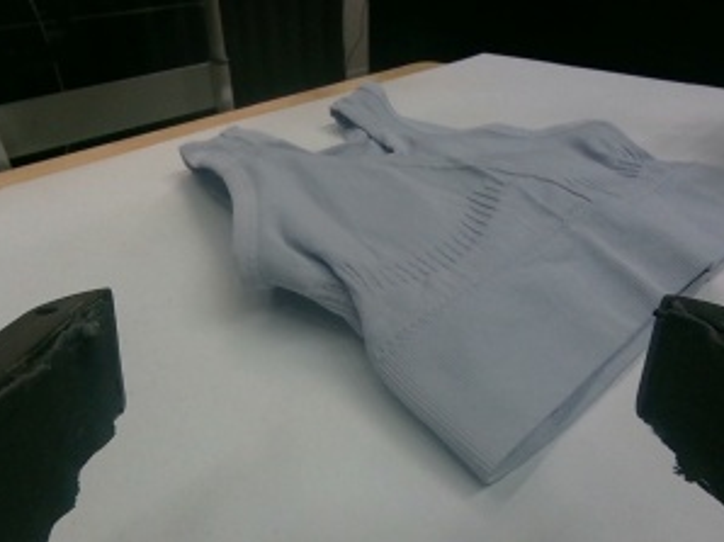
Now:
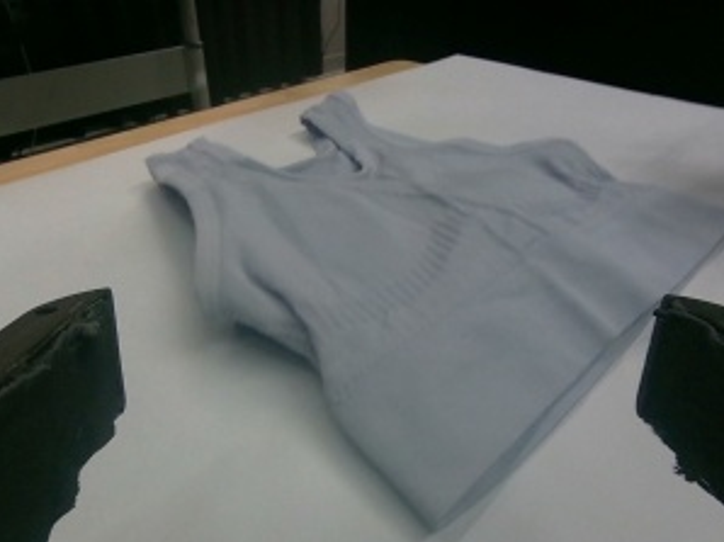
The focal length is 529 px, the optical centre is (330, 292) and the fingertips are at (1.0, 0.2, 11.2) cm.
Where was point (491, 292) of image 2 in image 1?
[535, 256]
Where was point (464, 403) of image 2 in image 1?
[512, 360]
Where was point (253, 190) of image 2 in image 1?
[289, 166]
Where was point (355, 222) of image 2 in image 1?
[392, 193]
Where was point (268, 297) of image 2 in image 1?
[307, 260]
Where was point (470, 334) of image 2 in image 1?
[514, 295]
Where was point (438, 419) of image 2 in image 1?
[486, 374]
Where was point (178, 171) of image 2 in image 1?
[212, 153]
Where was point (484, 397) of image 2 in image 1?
[532, 355]
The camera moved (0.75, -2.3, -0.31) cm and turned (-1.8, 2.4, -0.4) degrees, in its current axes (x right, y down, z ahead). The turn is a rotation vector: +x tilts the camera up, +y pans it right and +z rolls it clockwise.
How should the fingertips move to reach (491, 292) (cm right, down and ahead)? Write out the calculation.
Same point in image 1: (535, 256)
Lens distortion: small
Without the rotation = (535, 256) rotated by (1.8, -2.4, 0.4) degrees = (511, 241)
Parallax in y = 241 - 292 = -51 px
Pixels from centre = 241 - 292 = -51 px
Depth = (focal length * move down - pixels from centre * move ahead) / parallax = (529 * (-2.3) - (-51) * (-0.31)) / (-51) = (-1216.7 - 15.81) / (-51) = -1232.51 / (-51) = 24.2 cm
Right of the camera = (x - centre x) * depth / focal length = (491 - 330) * 24.2 / 529 = 7.4 cm
Down from the camera = (y - centre y) * depth / focal length = (292 - 292) * 24.2 / 529 = 0.0 cm
Offset = (right, down, depth) - fingertips = (7.4, 0.0, 24.2) - (1.0, 0.2, 11.2) = (6.4, -0.2, 13.0) cm
Between the fingers? no
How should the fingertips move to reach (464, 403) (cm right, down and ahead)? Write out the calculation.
Same point in image 1: (512, 360)
Lens distortion: small
Without the rotation = (512, 360) rotated by (1.8, -2.4, 0.4) degrees = (487, 344)
Parallax in y = 344 - 403 = -59 px
Pixels from centre = 344 - 292 = 52 px
Depth = (focal length * move down - pixels from centre * move ahead) / parallax = (529 * (-2.3) - 52 * (-0.31)) / (-59) = (-1216.7 - (-16.12)) / (-59) = -1200.58 / (-59) = 20.3 cm
Right of the camera = (x - centre x) * depth / focal length = (464 - 330) * 20.3 / 529 = 5.1 cm
Down from the camera = (y - centre y) * depth / focal length = (403 - 292) * 20.3 / 529 = 4.3 cm
Offset = (right, down, depth) - fingertips = (5.1, 4.3, 20.3) - (1.0, 0.2, 11.2) = (4.1, 4.1, 9.1) cm
Between the fingers? no
